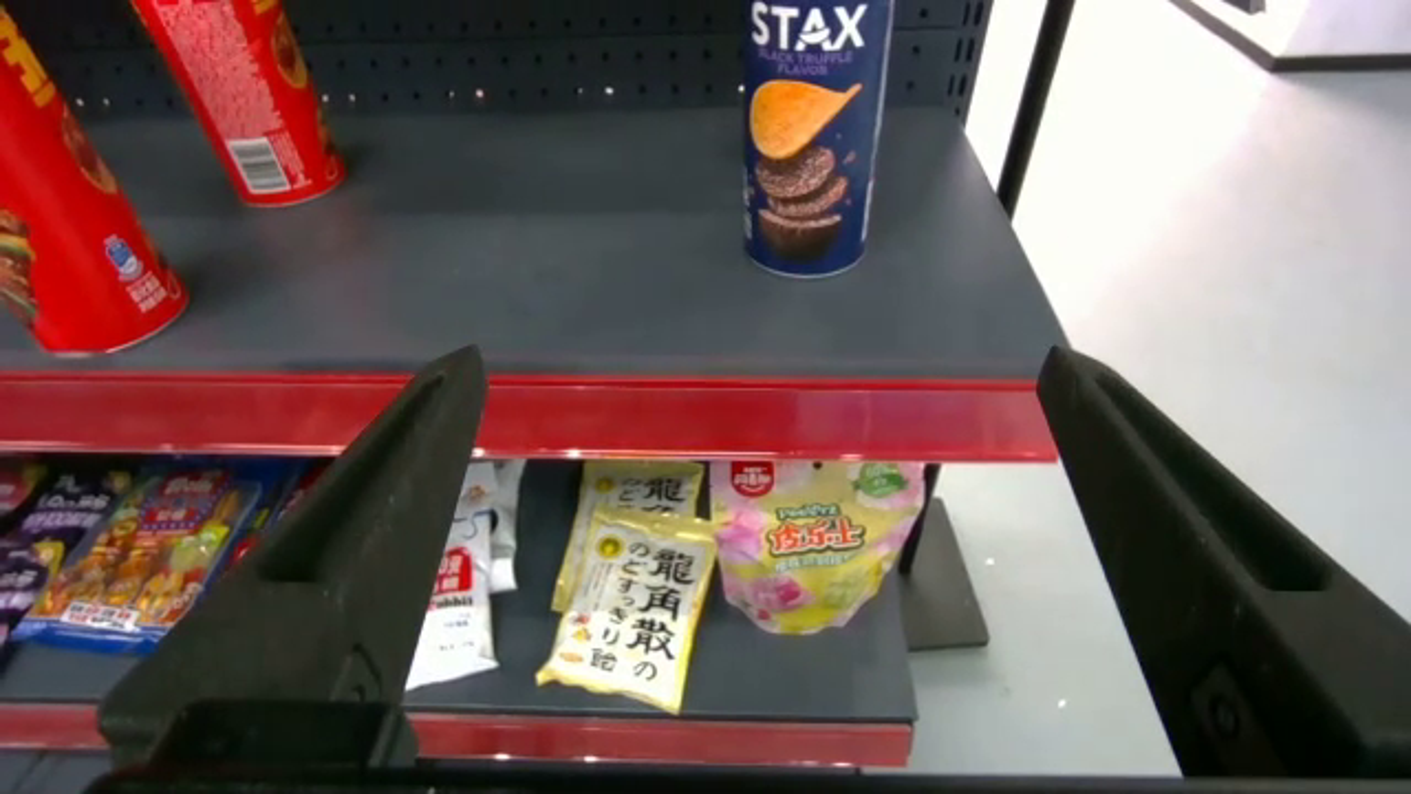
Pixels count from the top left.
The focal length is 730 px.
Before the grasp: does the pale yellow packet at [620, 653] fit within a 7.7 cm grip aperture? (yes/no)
no
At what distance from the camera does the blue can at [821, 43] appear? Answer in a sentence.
Its depth is about 30.1 cm.
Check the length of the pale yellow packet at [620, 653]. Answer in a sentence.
I'd say 19.0 cm.
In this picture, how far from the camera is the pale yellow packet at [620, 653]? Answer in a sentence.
The camera is 66.9 cm from the pale yellow packet at [620, 653].
